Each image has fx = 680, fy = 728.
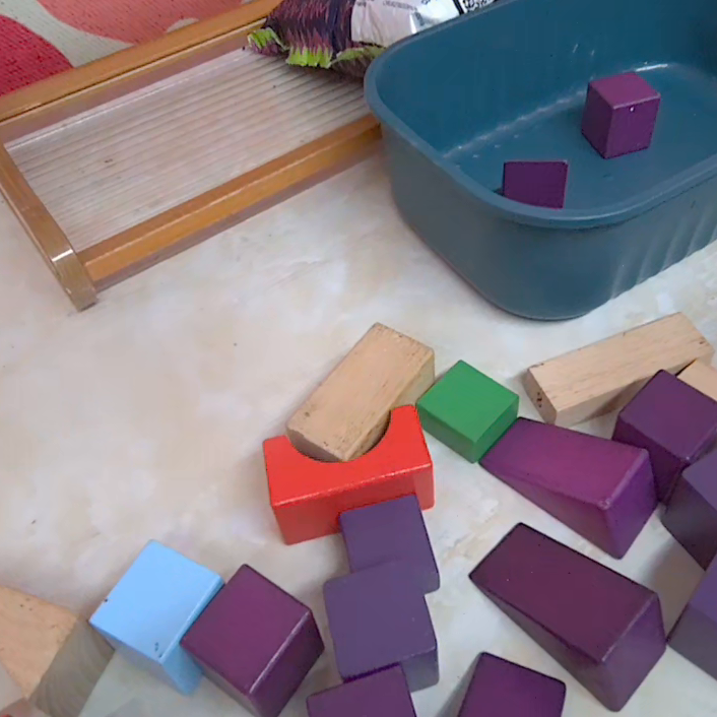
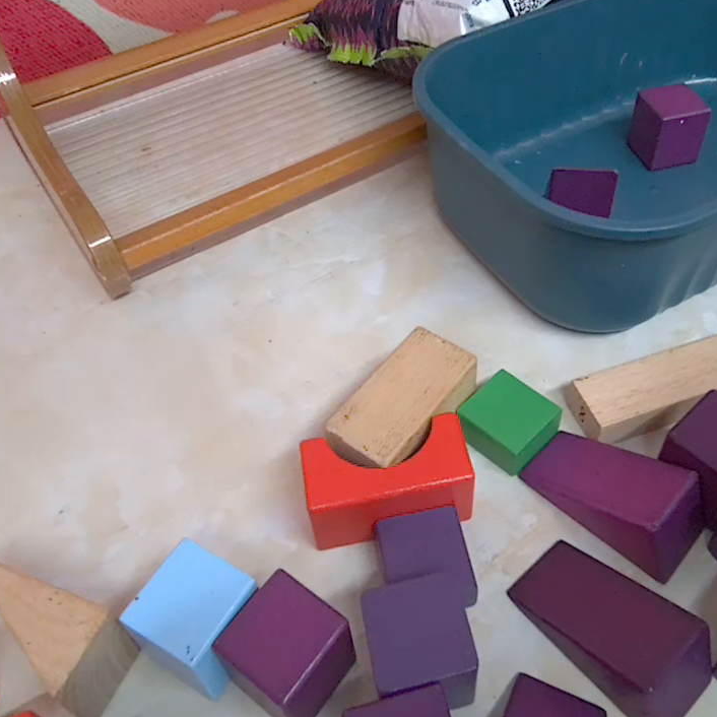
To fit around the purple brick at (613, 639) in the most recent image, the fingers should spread 3.2 cm.
